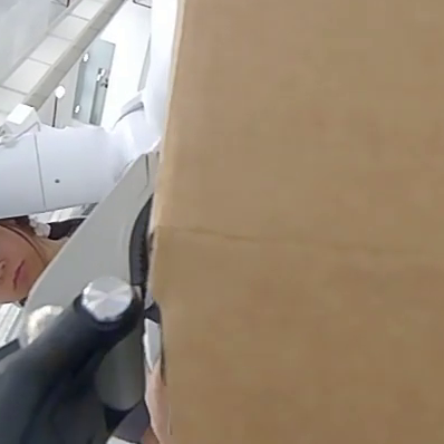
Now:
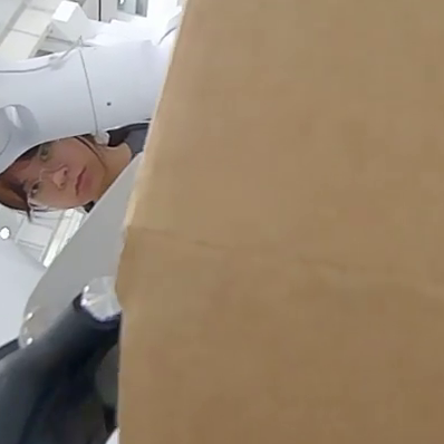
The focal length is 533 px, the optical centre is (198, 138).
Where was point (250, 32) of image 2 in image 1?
moved
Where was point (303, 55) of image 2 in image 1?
moved
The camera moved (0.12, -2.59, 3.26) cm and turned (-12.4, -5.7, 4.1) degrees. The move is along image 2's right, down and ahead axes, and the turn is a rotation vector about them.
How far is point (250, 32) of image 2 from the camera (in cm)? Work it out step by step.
Same point in image 1: it moved, so can't triangulate
Depth by eye ~ 9.4 cm
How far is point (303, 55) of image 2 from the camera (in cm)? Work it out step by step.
Same point in image 1: it moved, so can't triangulate
Depth by eye ~ 9.1 cm
